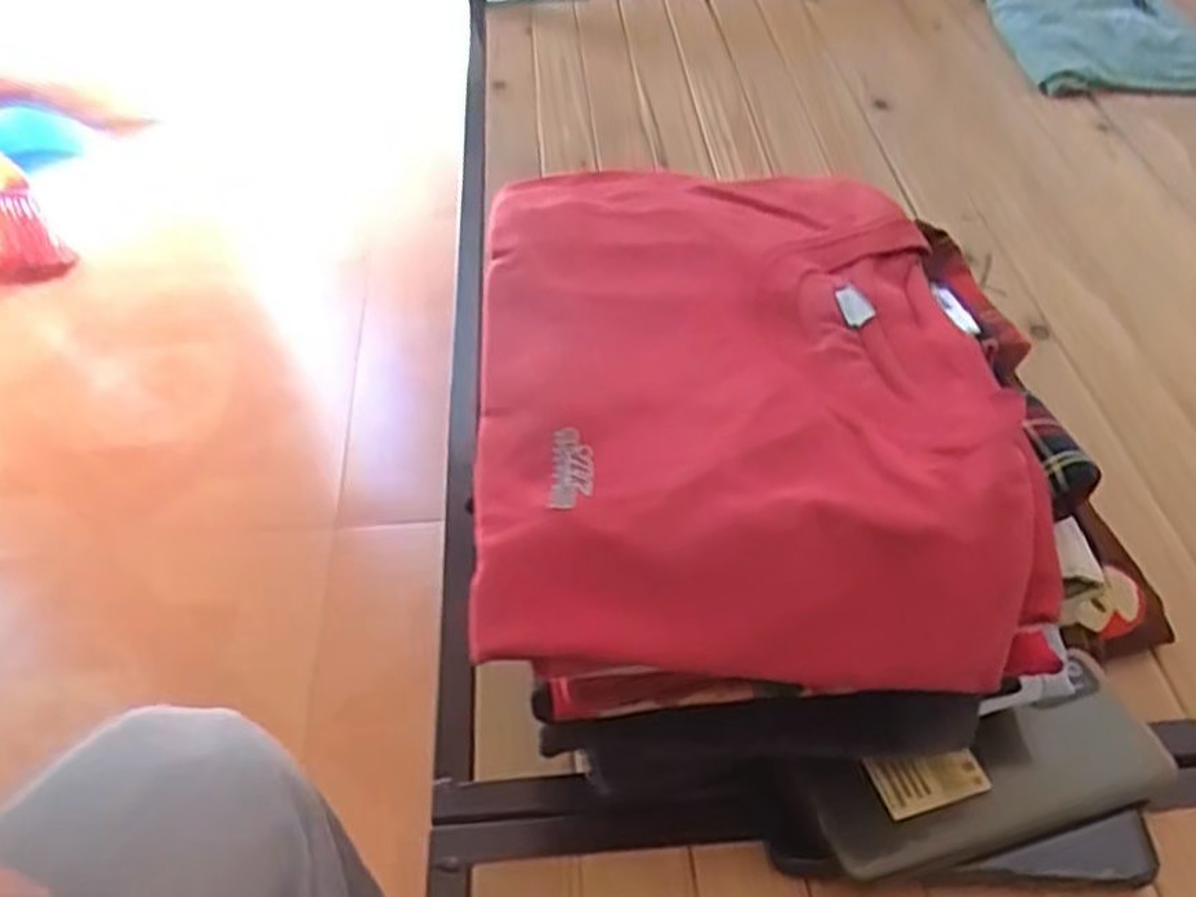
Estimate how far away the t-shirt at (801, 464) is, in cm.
46.2
